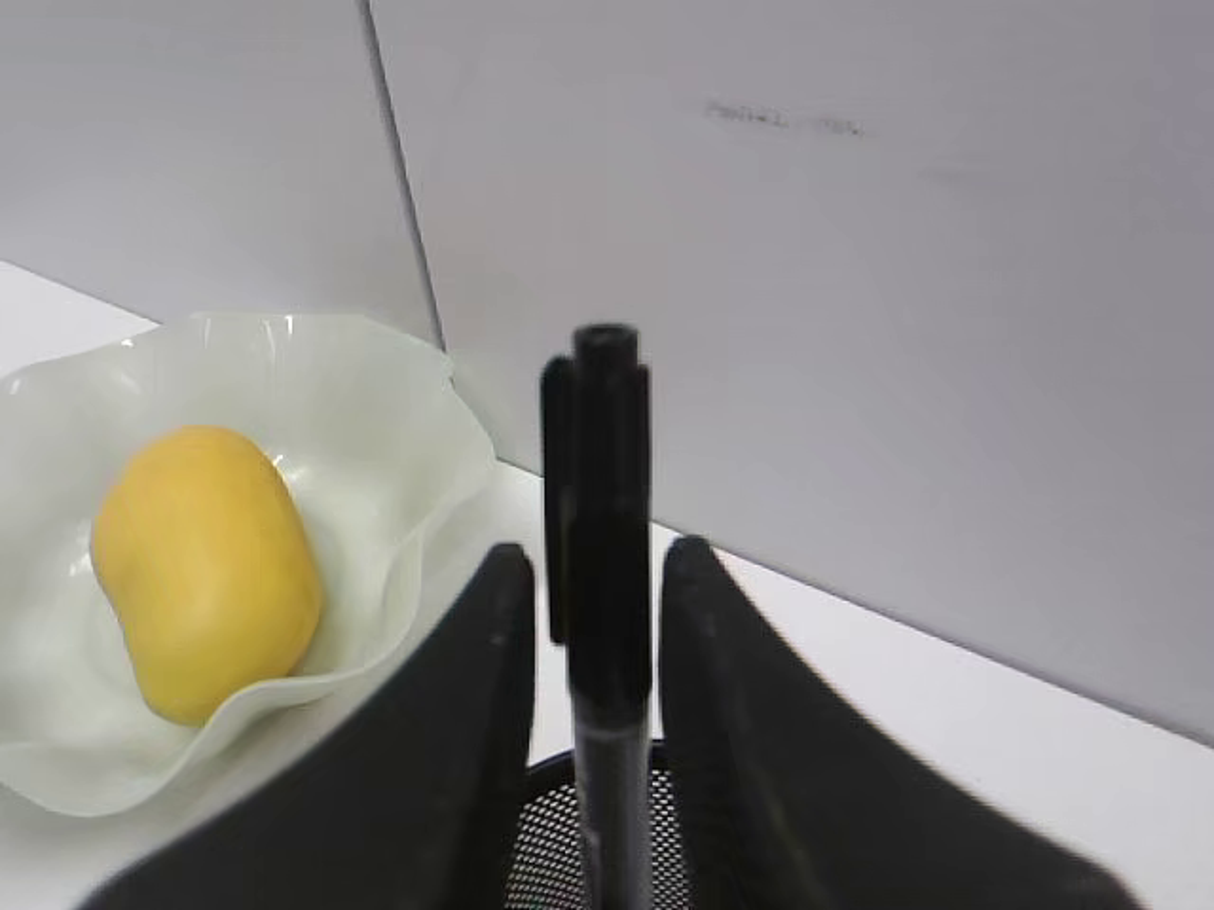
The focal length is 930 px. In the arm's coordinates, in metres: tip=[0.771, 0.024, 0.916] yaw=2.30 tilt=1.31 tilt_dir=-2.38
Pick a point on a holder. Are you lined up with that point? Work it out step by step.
Holder: at (554, 835)
Spot straight below the gripper: (601, 615)
Gap right in the image ≈ -0.019 m
Gap up in the image ≈ 0.024 m (measured in the arm's xy plane; from this camera angle, the point appears below the landing spot)
Image right, in the arm's axes = (cos(yaw), sin(yaw)) = (cos(2.30), sin(2.30)) = (-0.666, 0.746)
Image up, in the arm's axes = (-sin(yaw), cos(yaw)) = (-0.746, -0.666)
Move = gap right * image right + gap up * image up = -0.019 * (-0.666, 0.746) + 0.024 * (-0.746, -0.666) = (-0.005, -0.030) m
Goal = tip + move = (0.771, 0.024) + (-0.005, -0.030) = (0.766, -0.006) m
Distance to move = sqrt((-0.005)^2 + (-0.030)^2) = 0.030 m
Lined up (within 0.02 m)? 0.030 >= 0.02, so no
